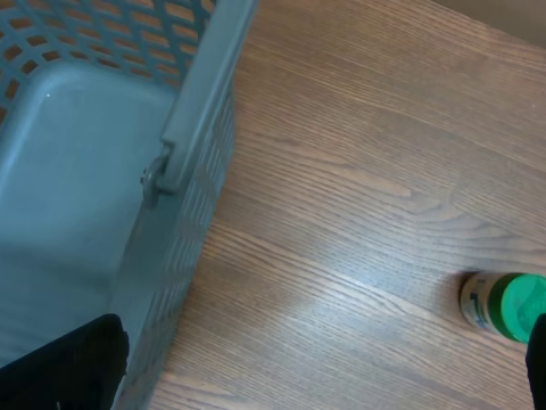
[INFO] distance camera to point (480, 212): 42.1cm
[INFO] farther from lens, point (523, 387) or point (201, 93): point (201, 93)
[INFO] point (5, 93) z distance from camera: 41.1cm
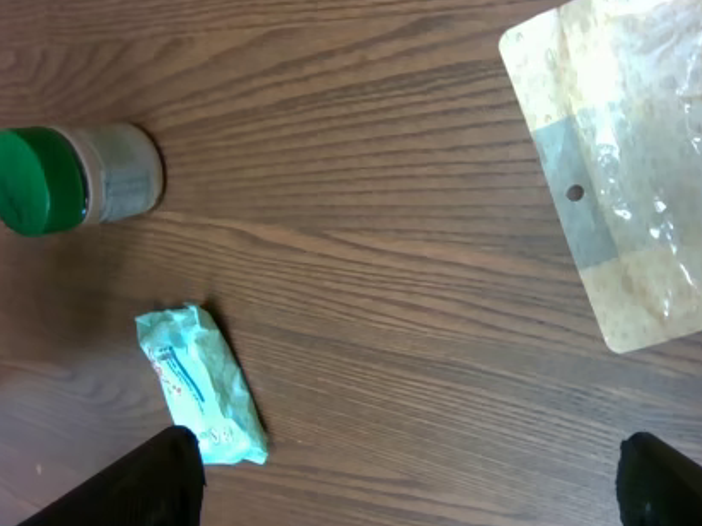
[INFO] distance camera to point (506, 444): 31.8cm
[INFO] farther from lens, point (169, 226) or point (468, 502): point (169, 226)
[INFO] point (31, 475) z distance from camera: 66.7cm
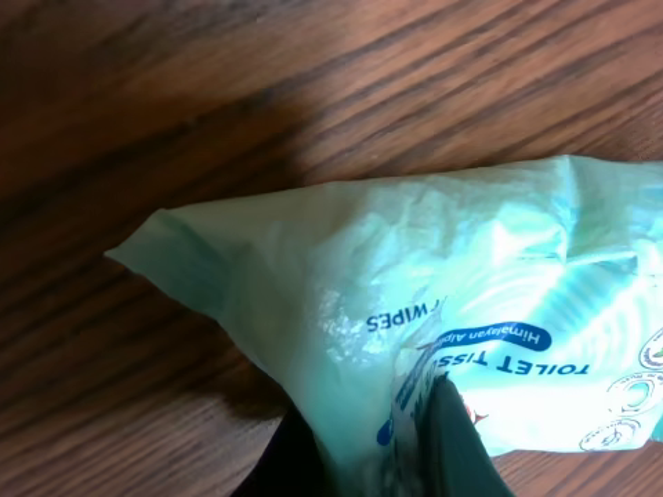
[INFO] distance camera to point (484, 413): 9.5cm
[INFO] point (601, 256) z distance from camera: 8.3cm
